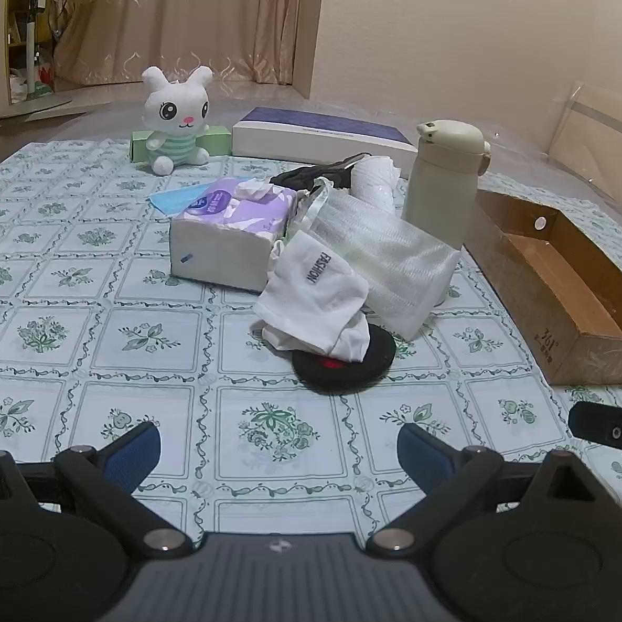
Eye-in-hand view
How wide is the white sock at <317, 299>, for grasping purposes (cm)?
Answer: around 9.0 cm
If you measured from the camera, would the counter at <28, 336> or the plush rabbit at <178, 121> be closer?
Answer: the counter
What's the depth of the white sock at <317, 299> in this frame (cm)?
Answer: around 30.7 cm
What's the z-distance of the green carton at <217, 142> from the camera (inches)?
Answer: around 26.5 in
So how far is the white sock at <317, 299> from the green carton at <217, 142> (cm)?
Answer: around 51.8 cm
